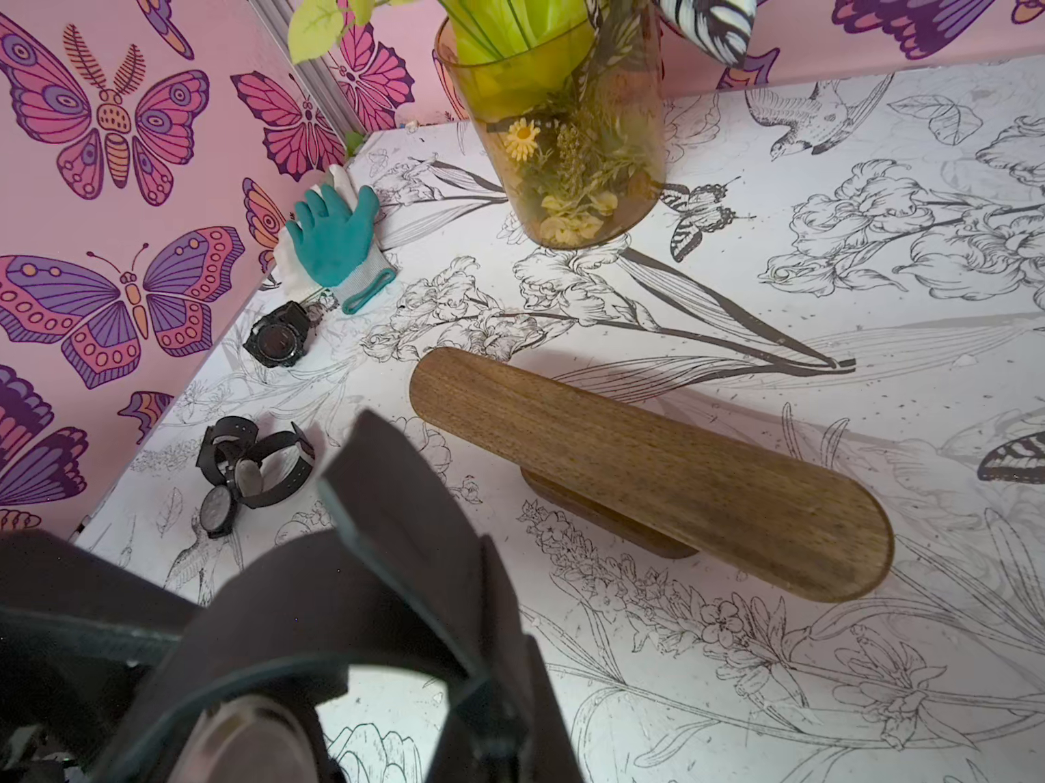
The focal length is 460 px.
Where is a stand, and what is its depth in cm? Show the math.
Position in the image: (652, 469)
Opposite edges: (410, 403), (892, 560)
Size in pixels = √((892 − 410)² + (560 − 403)²) = 507 px
Real size ≈ 24.5 cm
Depth = focal length × real size / size in pixels = 460 × 24.5 / 507 = 22.2 cm
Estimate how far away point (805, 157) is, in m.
0.376
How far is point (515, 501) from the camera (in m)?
0.329
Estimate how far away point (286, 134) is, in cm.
69.2
